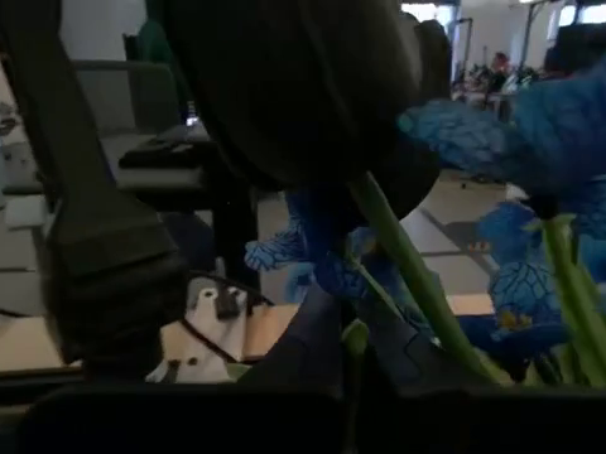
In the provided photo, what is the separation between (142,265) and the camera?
252mm

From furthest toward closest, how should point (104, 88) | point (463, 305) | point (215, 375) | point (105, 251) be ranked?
point (104, 88) → point (463, 305) → point (215, 375) → point (105, 251)

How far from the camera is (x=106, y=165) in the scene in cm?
26.8

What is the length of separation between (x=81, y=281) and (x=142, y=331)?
5.5 centimetres

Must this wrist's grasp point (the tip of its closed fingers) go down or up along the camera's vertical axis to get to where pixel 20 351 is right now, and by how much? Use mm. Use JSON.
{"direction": "down", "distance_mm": 95}

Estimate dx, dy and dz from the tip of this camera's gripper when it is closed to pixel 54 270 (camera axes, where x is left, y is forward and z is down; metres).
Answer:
(0.151, 0.122, 0.006)

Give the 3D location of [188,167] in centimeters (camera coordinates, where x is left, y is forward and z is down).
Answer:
(23.2, 83.2, -12.1)

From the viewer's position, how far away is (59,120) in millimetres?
262

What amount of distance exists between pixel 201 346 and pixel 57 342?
0.122 metres

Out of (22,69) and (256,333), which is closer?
(22,69)

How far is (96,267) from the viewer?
0.236m

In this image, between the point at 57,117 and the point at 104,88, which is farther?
the point at 104,88

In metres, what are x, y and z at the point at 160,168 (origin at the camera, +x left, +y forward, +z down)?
(0.284, 0.819, -0.117)

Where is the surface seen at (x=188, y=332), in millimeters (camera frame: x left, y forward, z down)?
(103, 367, 95)

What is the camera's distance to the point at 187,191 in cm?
75.4

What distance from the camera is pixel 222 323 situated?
38.2cm

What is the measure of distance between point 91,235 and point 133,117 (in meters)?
1.347

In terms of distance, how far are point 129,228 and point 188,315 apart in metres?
0.165

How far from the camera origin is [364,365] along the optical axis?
0.078 m

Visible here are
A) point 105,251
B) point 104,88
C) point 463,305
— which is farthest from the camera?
point 104,88

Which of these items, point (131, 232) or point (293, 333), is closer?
point (293, 333)

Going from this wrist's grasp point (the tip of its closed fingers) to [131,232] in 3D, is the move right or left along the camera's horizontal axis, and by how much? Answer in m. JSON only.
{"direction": "left", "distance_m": 0.116}

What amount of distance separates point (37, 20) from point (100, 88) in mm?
1255

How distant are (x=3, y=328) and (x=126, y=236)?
27.4cm

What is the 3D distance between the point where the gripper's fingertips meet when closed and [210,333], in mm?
284

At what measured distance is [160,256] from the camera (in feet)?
0.850

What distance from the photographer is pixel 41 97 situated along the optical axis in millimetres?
261
